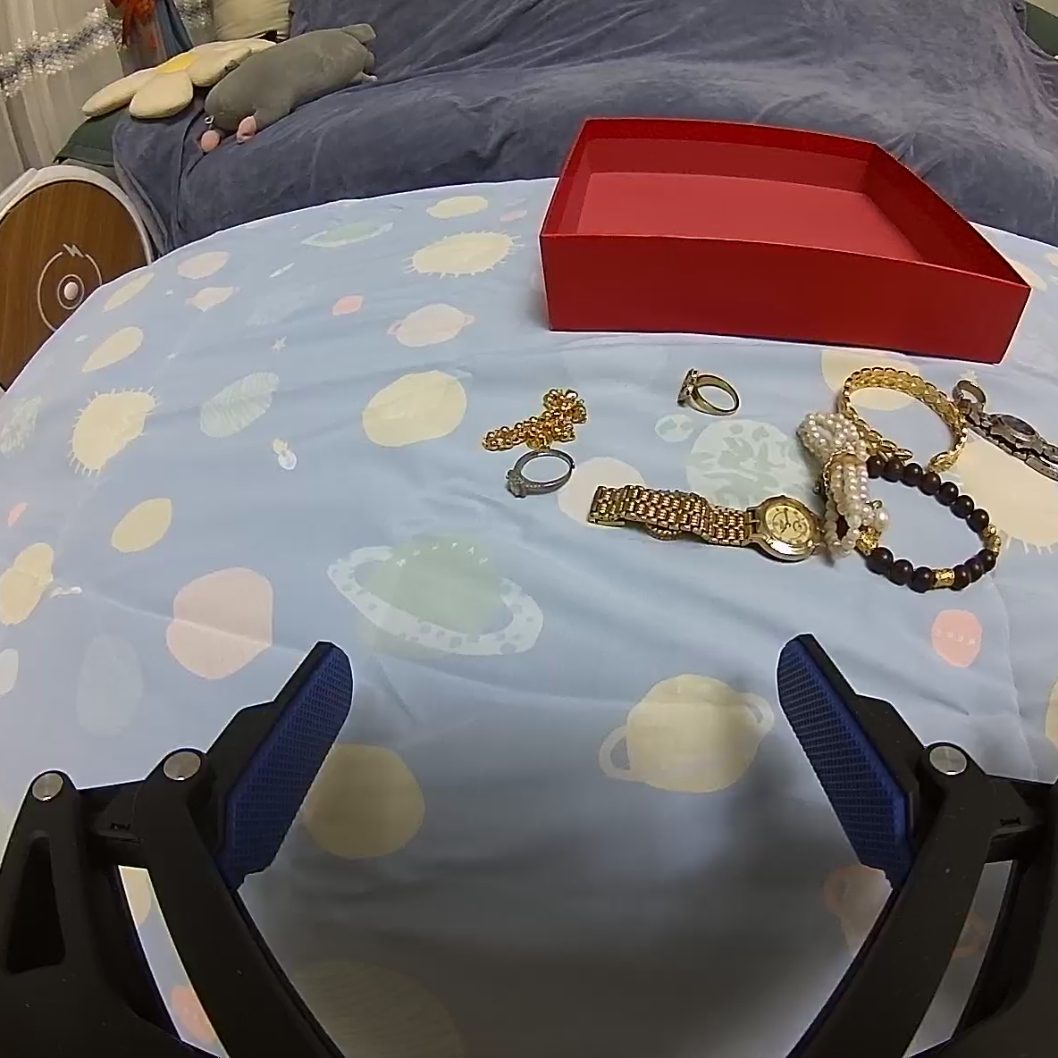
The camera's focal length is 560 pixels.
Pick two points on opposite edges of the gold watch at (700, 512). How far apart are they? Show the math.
True size ≈ 7.5 cm
Edge pixels: (595, 493), (820, 535)
Apparent size = sqrt((820 - 595)^2 + (535 - 493)^2) = 229 px
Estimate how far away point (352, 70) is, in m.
0.929
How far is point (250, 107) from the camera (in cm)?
77.9
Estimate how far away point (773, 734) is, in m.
0.129
